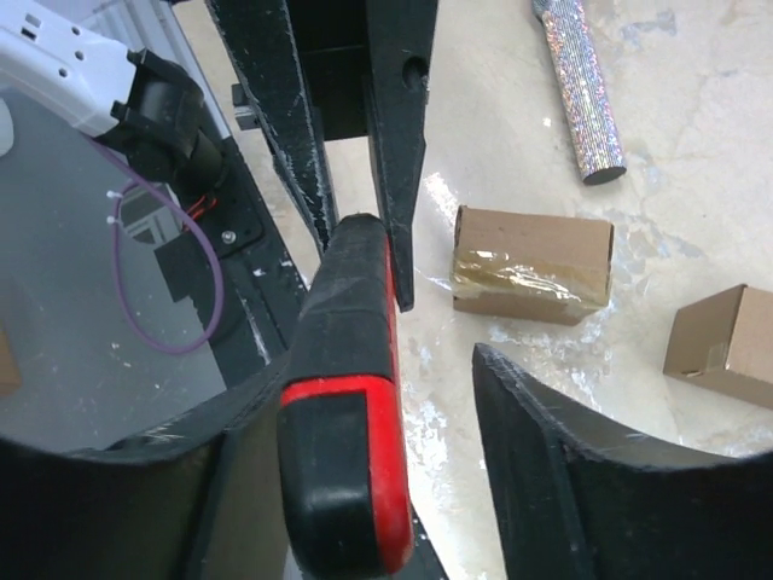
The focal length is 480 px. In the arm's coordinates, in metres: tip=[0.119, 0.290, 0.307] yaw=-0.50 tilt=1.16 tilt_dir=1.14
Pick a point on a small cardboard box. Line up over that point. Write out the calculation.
Small cardboard box: pixel (527, 266)
Going straight down, the gripper lands at: (391, 354)
Error right in the image ≈ 0.068 m
Error up in the image ≈ 0.091 m
Image right, in the arm's axes = (cos(yaw), sin(yaw)) = (cos(-0.50), sin(-0.50)) = (0.878, -0.479)
Image up, in the arm's axes = (-sin(yaw), cos(yaw)) = (0.479, 0.878)
Move = error right × image right + error up × image up = 0.068 × (0.878, -0.479) + 0.091 × (0.479, 0.878) = (0.103, 0.047) m
New position = tip + move = (0.119, 0.290) + (0.103, 0.047) = (0.222, 0.337) m
Length of the move = √(0.103² + 0.047²) = 0.113 m
Lined up to begin with (within 0.02 m)? 0.113 ≥ 0.02, so no
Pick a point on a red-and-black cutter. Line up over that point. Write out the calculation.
Red-and-black cutter: pixel (342, 447)
Going straight down, the gripper lands at: (391, 354)
Error right in the image ≈ 0.009 m, ignoring height (the point only appears left of the landing spot because of the viewpoint)
Error up in the image ≈ -0.026 m
Image right, in the arm's axes = (cos(yaw), sin(yaw)) = (cos(-0.50), sin(-0.50)) = (0.878, -0.479)
Image up, in the arm's axes = (-sin(yaw), cos(yaw)) = (0.479, 0.878)
Move = error right × image right + error up × image up = 0.009 × (0.878, -0.479) + (-0.026) × (0.479, 0.878) = (-0.005, -0.027) m
New position = tip + move = (0.119, 0.290) + (-0.005, -0.027) = (0.114, 0.263) m
Length of the move = √((-0.005)² + (-0.027)²) = 0.027 m
Lined up to begin with (within 0.02 m)? 0.027 ≥ 0.02, so no
